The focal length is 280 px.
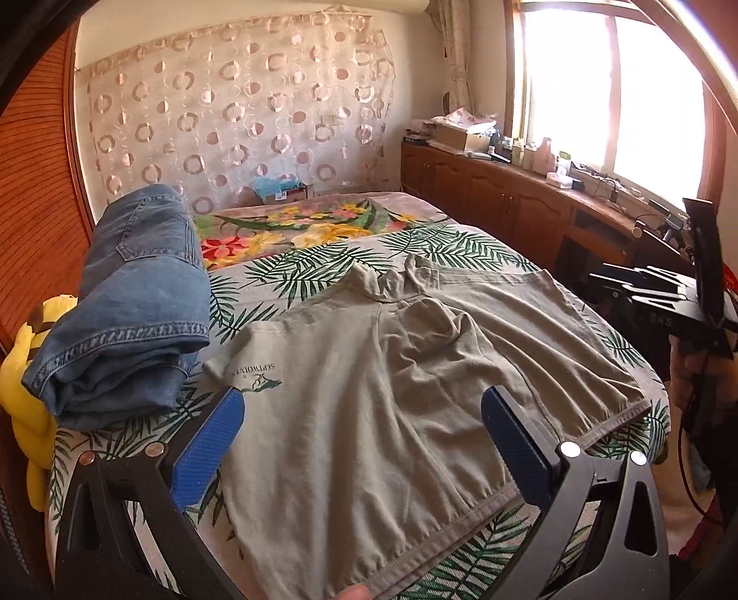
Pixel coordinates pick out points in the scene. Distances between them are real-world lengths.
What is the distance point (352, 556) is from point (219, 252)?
3.290 feet

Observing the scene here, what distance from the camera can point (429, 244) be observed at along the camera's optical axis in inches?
16.71

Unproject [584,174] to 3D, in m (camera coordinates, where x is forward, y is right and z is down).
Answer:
(1.097, 1.245, -0.763)

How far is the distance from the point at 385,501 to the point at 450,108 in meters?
2.308

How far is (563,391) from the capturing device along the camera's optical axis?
0.197m

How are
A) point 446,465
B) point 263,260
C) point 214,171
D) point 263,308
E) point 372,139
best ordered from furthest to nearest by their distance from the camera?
point 372,139 > point 214,171 > point 263,260 > point 263,308 > point 446,465

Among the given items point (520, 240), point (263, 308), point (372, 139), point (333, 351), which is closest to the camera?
point (333, 351)

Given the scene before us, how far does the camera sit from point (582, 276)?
1.215 m

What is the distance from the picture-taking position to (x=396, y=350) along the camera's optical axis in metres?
0.240

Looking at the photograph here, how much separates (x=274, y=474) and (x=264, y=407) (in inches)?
2.22

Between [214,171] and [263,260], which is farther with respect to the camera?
[214,171]

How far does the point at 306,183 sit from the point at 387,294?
185.3cm

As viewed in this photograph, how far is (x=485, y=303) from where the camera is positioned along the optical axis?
303mm

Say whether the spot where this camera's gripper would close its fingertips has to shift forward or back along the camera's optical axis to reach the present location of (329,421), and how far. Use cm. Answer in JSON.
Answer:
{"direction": "forward", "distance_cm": 6.3}

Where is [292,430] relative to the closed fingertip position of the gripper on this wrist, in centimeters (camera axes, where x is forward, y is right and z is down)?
(5.7, -5.0, 5.1)

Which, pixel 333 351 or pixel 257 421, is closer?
pixel 257 421

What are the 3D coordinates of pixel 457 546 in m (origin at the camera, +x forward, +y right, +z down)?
(0.123, 0.058, 0.144)

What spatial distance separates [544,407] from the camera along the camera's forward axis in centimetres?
19.5

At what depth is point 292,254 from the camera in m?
0.402

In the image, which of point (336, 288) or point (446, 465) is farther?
point (336, 288)

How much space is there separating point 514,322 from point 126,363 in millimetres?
358

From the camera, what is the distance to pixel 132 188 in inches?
52.77

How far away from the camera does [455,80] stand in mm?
1478

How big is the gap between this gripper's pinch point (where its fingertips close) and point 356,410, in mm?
77

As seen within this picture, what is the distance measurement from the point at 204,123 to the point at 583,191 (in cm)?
232.5

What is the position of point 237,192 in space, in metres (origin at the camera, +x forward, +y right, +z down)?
(1.720, -0.864, -0.820)

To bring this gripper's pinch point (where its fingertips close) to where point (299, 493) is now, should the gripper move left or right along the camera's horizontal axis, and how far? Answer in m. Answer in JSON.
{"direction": "left", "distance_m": 0.039}
